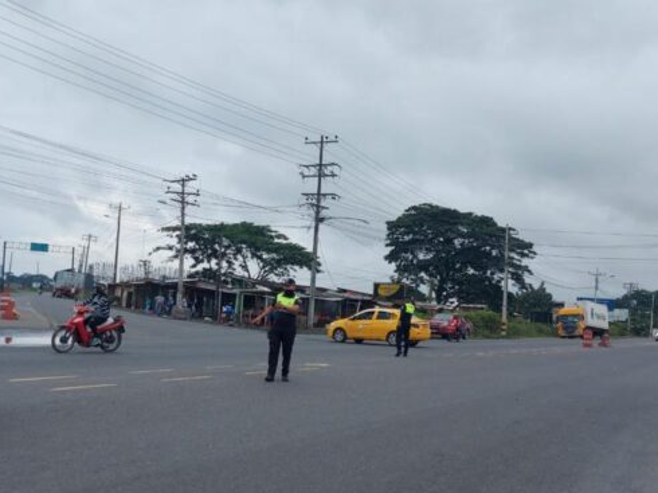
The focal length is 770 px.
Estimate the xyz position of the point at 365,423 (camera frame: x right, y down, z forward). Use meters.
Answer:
(0.45, 2.15, 9.15)

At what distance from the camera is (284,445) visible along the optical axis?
744 centimetres

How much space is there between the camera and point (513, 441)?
29.0 feet

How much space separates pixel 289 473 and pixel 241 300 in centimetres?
5194

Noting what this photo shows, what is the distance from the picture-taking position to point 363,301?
2603 inches

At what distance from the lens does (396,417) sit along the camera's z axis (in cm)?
986

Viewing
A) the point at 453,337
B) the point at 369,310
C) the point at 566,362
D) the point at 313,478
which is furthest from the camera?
the point at 453,337

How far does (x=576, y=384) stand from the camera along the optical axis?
16.6 m

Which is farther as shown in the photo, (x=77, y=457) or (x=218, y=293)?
(x=218, y=293)

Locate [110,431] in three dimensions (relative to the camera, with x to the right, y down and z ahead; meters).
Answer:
(-2.18, 1.85, 7.48)

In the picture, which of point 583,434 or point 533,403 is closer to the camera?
point 583,434

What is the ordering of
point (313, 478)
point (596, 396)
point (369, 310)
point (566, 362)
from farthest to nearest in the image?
1. point (369, 310)
2. point (566, 362)
3. point (596, 396)
4. point (313, 478)

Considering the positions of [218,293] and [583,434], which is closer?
[583,434]

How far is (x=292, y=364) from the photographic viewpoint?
17.0 metres

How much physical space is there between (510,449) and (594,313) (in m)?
66.0

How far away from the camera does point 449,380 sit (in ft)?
50.7

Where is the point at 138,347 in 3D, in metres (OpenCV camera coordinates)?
(-5.23, 2.78, 20.81)

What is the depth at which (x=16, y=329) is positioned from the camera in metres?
25.2

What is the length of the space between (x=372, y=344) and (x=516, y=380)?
16.3 m

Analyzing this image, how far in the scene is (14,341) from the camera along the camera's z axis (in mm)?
19276

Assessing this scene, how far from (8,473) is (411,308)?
60.5 feet

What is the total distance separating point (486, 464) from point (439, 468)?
0.64 meters

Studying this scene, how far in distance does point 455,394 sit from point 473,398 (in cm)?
46
